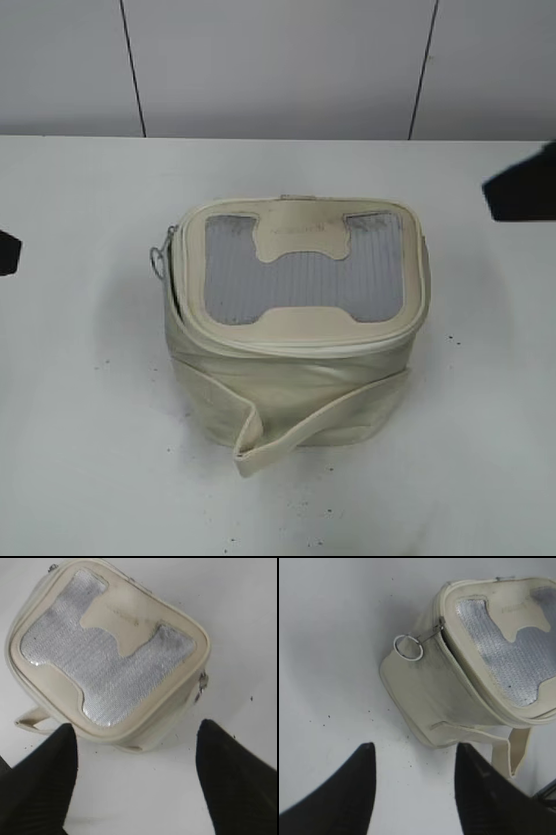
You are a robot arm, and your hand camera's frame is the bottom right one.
**Is the target, the strap at pixel (516, 751), left or right of where the fingers are?
1. right
2. left**
1.

**Is the target, the cream bag at pixel (467, 690), left or right of where the fingers are?
1. right
2. left**
1.

**Is the target, the zipper at pixel (442, 626), left or right of where the fingers are?
1. right
2. left**
1.

**How far ahead of the fingertips is the strap at pixel (516, 751), measured along the gripper's pointing direction?
1. 6.5 inches
2. 3.3 inches**
1.

